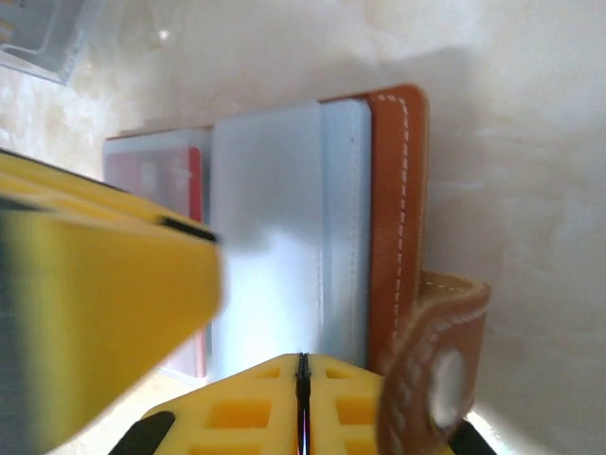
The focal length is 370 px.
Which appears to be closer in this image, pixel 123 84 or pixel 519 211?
pixel 519 211

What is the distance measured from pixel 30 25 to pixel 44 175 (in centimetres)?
15.1

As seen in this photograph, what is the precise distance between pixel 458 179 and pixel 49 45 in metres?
0.218

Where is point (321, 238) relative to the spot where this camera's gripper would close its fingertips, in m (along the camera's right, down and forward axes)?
(0.004, -0.034, 0.002)

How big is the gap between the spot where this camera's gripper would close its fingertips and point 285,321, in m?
0.016

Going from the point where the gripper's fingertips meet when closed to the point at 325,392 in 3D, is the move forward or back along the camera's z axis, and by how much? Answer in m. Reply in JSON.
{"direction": "back", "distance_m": 0.024}

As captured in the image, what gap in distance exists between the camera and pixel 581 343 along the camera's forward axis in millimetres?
78

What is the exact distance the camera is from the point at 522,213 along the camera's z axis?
0.083 metres

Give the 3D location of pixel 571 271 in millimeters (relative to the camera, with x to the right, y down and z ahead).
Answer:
(57, 8, 78)

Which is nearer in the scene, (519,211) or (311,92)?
(519,211)

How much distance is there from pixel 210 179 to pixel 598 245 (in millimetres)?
104

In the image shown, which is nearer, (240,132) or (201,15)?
(240,132)

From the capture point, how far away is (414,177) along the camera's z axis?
0.083m

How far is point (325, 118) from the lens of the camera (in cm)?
9.1

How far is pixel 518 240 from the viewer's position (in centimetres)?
8.3

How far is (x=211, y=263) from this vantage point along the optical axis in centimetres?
7.7

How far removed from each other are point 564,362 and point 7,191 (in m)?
0.113

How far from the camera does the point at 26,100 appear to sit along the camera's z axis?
24.6cm

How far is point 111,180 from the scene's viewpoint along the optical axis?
0.159 meters

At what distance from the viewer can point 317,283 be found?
0.096 m

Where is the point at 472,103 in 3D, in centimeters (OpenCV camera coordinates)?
(4.0, -3.0, 8.7)

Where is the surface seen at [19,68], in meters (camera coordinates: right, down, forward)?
(-0.155, -0.089, 0.201)

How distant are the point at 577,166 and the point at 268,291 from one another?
0.079 metres

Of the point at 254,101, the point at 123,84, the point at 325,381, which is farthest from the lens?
the point at 123,84

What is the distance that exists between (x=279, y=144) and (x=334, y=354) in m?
0.057

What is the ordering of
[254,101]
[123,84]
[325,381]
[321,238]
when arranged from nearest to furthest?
1. [325,381]
2. [321,238]
3. [254,101]
4. [123,84]

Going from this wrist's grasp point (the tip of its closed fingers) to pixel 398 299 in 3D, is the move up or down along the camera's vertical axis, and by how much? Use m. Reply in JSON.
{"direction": "up", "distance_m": 0.019}
